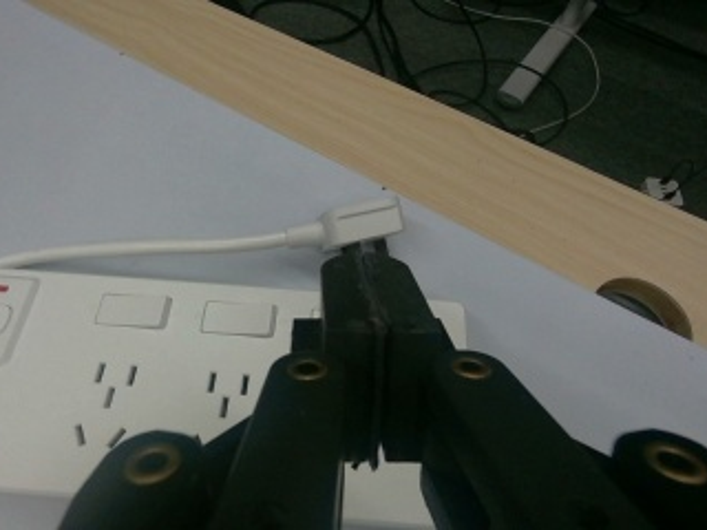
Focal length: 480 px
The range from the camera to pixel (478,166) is 30cm.
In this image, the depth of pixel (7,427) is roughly 17cm.
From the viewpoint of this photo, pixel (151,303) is 19cm away.
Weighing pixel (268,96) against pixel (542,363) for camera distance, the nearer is pixel (542,363).
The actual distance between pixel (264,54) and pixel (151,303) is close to 23cm.
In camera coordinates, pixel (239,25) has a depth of 36cm.
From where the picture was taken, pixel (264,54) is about 34cm away.
